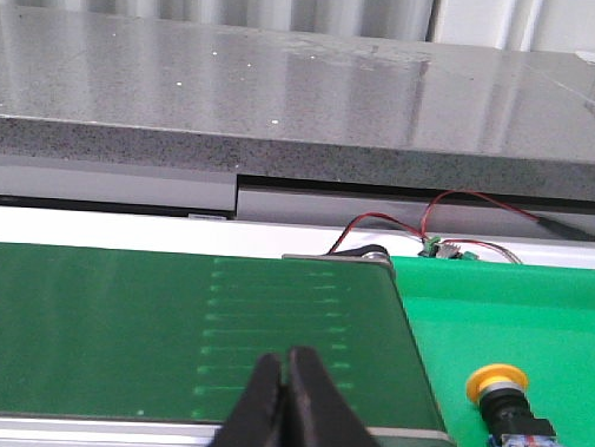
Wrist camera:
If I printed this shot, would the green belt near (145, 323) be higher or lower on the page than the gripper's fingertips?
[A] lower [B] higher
[B]
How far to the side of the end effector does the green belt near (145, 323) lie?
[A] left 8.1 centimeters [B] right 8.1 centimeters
[A]
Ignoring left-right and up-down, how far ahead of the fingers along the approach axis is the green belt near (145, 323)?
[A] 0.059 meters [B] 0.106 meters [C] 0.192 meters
[C]
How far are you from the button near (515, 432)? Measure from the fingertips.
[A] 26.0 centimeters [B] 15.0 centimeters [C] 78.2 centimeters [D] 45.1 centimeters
[A]
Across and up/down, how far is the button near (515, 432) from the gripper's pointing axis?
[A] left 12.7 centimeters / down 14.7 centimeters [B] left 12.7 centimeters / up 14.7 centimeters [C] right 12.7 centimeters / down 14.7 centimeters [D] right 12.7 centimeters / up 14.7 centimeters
[C]
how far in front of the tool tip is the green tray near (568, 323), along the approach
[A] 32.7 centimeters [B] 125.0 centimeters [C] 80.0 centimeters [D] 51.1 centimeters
[A]
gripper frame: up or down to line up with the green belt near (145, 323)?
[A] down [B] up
[A]
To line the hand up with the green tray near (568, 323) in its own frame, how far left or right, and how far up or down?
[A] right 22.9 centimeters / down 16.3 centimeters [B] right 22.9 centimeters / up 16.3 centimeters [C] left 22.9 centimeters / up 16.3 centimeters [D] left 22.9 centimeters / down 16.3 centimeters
[A]
